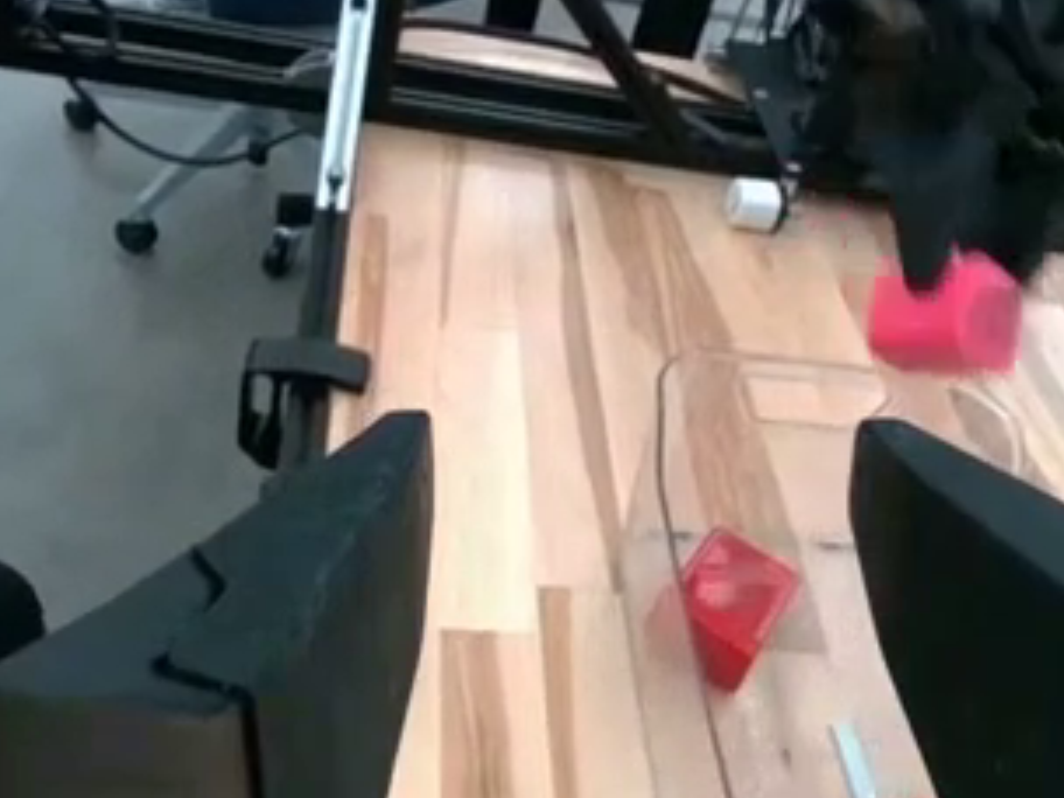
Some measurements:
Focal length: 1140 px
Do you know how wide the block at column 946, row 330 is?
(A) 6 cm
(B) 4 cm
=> B
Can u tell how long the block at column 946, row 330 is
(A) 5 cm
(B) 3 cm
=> A
